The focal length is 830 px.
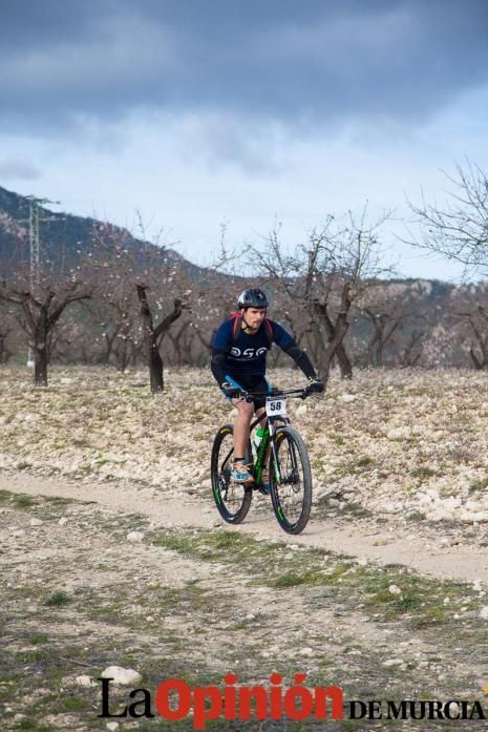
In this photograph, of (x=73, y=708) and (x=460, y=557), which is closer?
(x=73, y=708)

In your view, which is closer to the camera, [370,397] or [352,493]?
[352,493]

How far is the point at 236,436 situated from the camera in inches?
346

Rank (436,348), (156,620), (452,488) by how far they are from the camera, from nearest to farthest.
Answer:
(156,620) < (452,488) < (436,348)

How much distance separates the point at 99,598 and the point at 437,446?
22.9 feet

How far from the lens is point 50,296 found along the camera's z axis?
2578cm

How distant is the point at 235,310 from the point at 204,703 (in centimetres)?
3283

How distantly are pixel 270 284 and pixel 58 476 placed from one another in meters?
12.0

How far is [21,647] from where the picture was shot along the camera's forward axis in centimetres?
536

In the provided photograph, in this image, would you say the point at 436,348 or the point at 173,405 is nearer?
the point at 173,405

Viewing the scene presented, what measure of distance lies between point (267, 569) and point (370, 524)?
213 centimetres

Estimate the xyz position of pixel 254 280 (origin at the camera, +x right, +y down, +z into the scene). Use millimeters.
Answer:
(346, -2803, 27205)

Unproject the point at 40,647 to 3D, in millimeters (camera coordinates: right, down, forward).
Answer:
(-1320, 1823, 5347)

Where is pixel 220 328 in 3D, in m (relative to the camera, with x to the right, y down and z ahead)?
(-0.24, -0.39, 8.54)

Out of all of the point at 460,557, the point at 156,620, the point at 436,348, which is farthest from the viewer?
the point at 436,348

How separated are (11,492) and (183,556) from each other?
510cm

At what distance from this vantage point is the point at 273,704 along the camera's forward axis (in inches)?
171

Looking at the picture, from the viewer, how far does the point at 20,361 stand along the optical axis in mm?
64313

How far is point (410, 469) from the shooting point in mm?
11288

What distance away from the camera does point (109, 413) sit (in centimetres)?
1845

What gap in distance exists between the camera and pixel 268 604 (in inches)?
256

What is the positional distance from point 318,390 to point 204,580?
2.22 metres

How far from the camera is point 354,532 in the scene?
29.1ft
